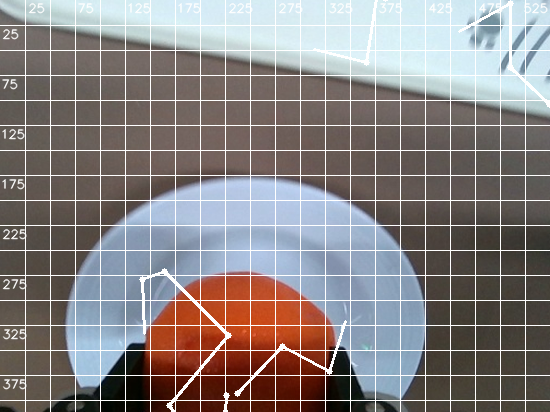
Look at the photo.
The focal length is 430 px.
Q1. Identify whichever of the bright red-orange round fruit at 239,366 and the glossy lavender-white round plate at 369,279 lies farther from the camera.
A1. glossy lavender-white round plate

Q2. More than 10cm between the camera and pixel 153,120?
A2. yes

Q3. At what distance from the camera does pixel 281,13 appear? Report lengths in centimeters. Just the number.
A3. 22.3

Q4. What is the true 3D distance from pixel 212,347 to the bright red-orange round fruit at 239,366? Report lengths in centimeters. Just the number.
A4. 1.0

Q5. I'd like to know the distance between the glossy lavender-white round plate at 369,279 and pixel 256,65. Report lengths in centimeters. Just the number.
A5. 14.3

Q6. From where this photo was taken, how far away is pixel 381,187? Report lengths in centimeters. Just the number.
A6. 26.4

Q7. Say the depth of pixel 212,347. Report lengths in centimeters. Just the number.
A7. 13.1

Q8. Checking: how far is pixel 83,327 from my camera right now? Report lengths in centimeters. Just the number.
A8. 24.7

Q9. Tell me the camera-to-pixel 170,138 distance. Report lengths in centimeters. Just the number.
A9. 24.5

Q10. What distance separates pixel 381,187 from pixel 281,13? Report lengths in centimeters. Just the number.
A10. 11.6

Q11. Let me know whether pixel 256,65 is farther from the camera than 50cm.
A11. no

